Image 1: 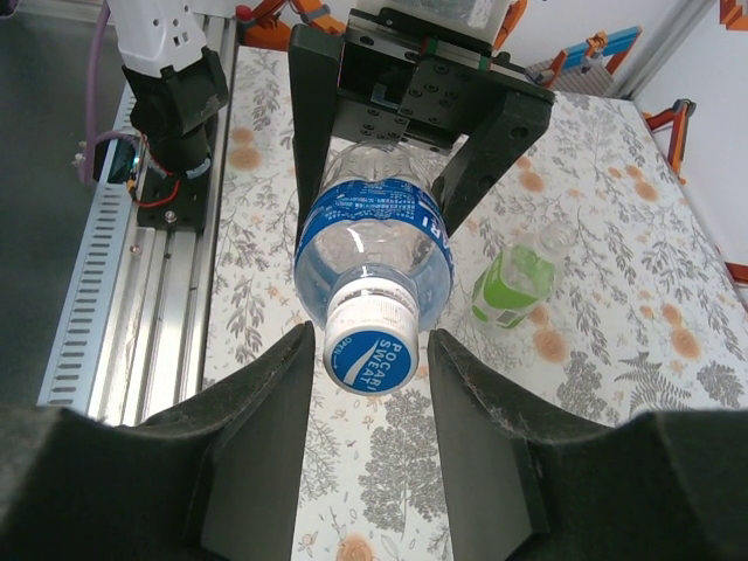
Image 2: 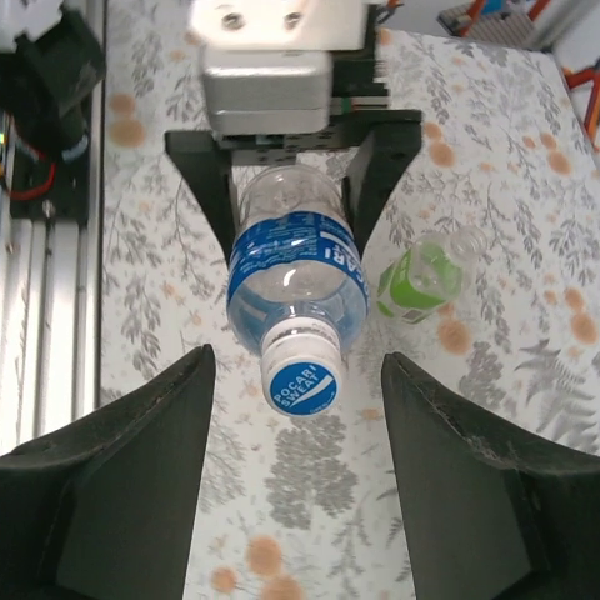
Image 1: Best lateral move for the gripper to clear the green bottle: left.
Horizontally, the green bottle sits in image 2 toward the right.
